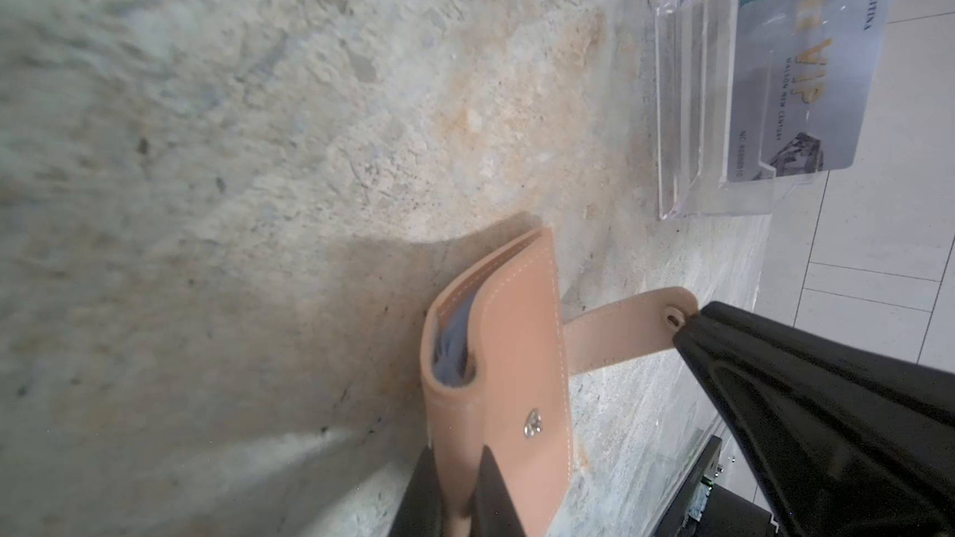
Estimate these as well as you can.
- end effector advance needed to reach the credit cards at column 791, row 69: 135 mm
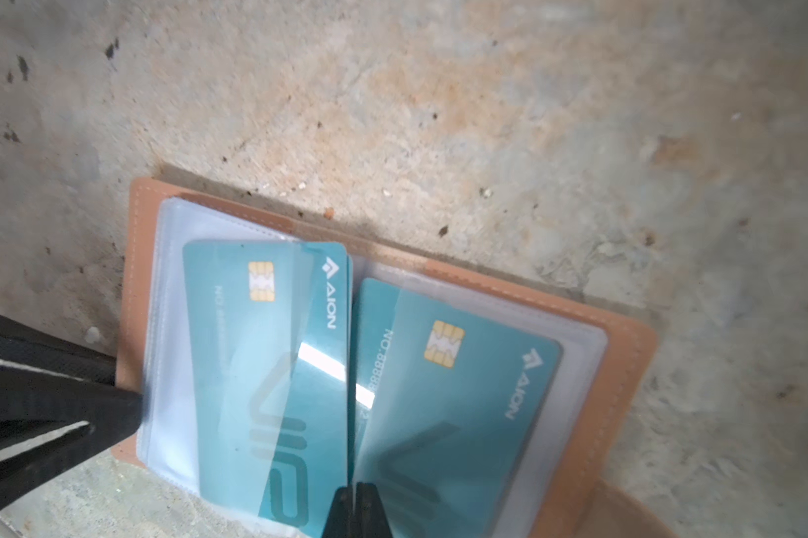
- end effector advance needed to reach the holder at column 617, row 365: 10 mm
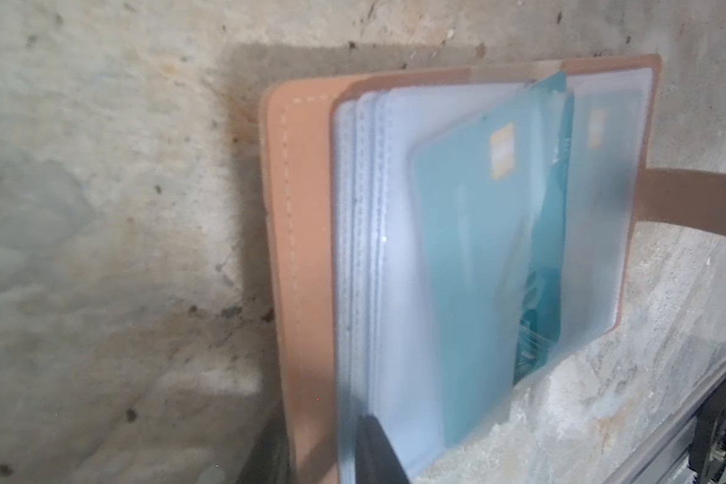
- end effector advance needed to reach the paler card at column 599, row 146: 71 mm
